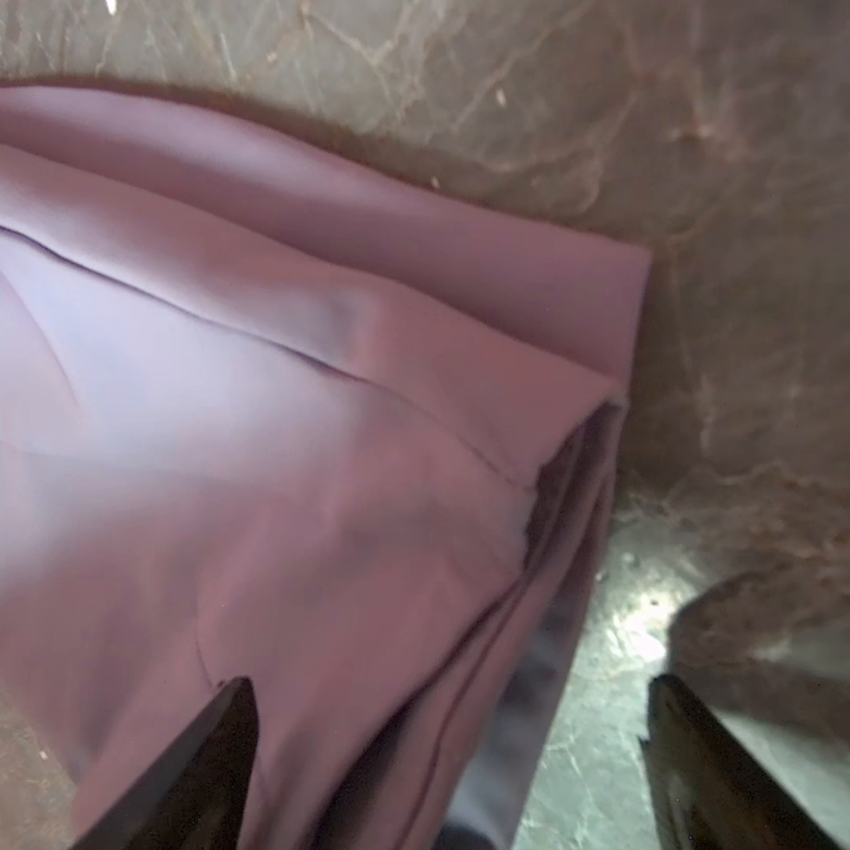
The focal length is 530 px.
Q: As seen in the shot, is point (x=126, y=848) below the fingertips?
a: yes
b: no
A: a
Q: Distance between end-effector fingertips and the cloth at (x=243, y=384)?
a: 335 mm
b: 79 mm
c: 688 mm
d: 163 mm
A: b
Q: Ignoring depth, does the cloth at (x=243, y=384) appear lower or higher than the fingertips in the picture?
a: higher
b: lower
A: a
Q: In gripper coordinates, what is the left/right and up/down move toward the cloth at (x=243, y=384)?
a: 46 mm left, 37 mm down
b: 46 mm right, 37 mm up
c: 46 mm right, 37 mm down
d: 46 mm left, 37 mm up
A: d
